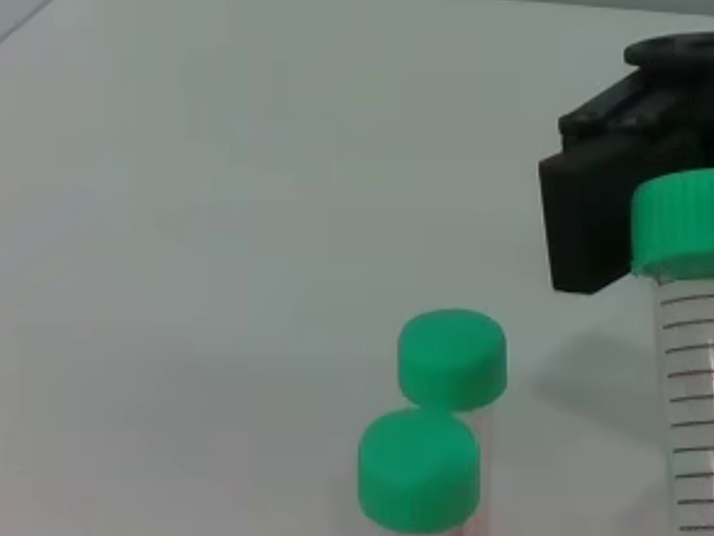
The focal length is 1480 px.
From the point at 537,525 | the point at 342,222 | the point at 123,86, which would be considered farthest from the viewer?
the point at 123,86

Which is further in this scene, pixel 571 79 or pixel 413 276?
pixel 571 79

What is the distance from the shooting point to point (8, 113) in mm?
634

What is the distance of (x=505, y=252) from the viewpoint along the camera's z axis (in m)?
0.540

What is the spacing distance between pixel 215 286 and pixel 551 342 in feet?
0.386

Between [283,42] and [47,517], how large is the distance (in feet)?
1.129

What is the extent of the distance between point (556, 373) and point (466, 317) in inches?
7.65

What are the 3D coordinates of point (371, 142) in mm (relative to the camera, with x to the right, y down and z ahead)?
(6, -52, 615)

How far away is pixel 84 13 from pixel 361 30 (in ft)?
0.454

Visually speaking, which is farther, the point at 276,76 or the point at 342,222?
the point at 276,76

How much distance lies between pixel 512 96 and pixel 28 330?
0.856 ft

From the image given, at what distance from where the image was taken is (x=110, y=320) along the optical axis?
1.636 feet

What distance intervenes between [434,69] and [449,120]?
5.4 centimetres

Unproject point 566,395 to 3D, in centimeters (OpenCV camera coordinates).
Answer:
(6.5, 4.0, 46.6)

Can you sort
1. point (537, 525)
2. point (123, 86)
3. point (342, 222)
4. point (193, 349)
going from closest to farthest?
point (537, 525), point (193, 349), point (342, 222), point (123, 86)

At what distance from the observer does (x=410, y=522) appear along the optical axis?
0.809 ft

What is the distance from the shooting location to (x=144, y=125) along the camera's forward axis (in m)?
0.625

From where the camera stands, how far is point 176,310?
1.652 feet

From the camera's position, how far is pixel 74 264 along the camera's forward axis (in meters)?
0.529

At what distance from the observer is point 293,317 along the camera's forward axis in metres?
0.502

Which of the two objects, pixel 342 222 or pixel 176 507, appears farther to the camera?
pixel 342 222

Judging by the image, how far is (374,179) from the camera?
587mm

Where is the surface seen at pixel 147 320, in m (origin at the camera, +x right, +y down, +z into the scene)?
(-0.070, 0.017, 0.499)
